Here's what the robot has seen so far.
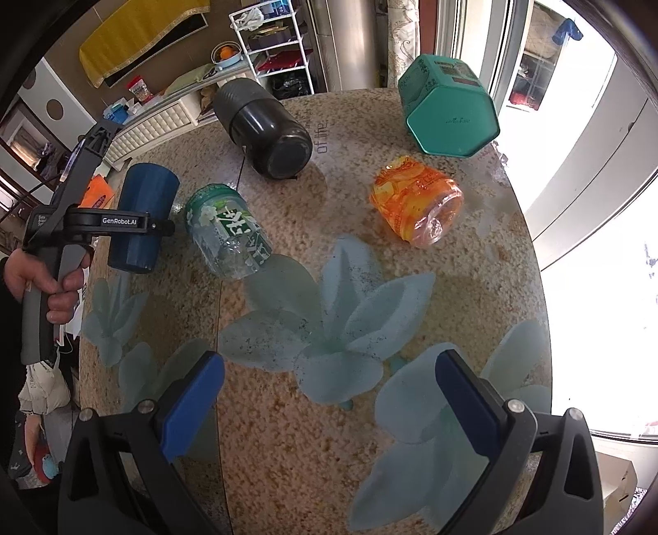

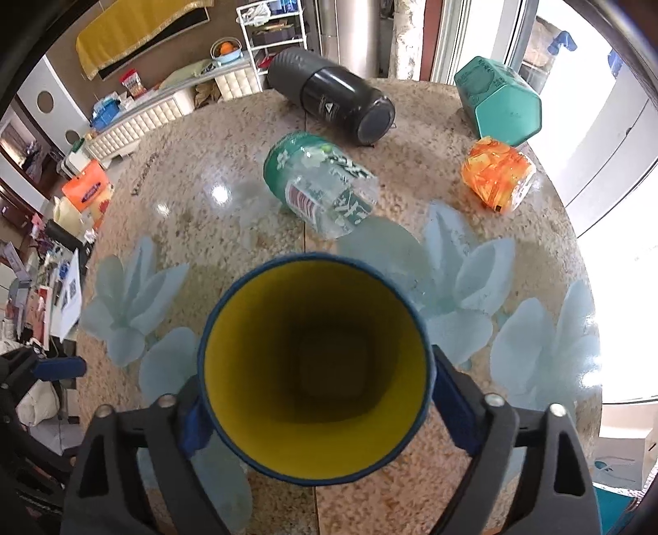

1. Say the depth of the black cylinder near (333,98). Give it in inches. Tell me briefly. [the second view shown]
Somewhere near 8.0 inches.
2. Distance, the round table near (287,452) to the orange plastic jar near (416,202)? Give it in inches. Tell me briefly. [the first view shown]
About 9.1 inches apart.
